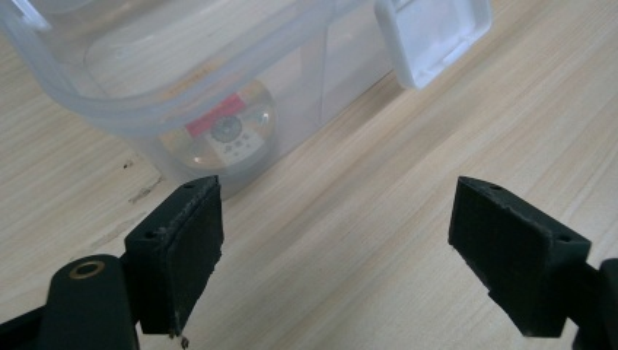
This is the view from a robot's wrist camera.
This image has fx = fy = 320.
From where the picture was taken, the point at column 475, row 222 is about 0.087 m away.
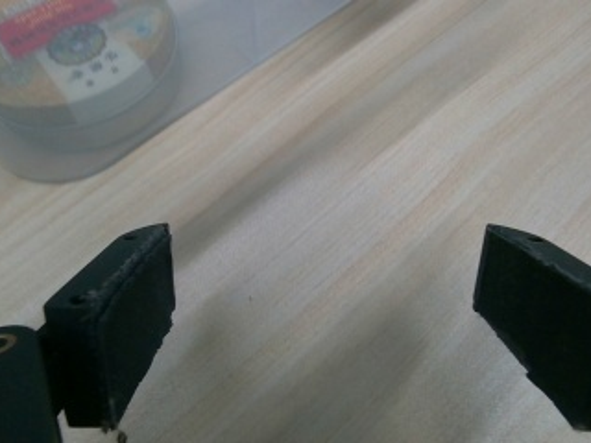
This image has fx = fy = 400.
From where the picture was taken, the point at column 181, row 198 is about 0.137 m away.
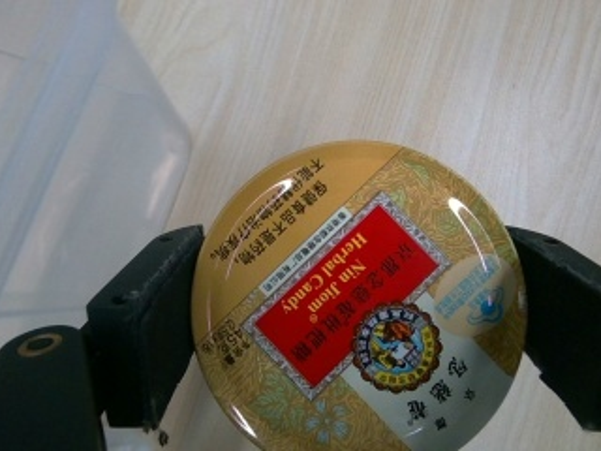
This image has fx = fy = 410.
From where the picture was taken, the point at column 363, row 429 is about 0.076 m away.
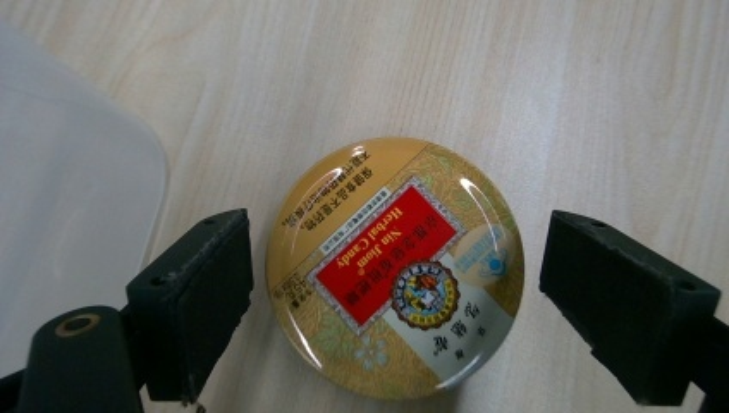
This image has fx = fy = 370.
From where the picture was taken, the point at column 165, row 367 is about 0.064 m away.
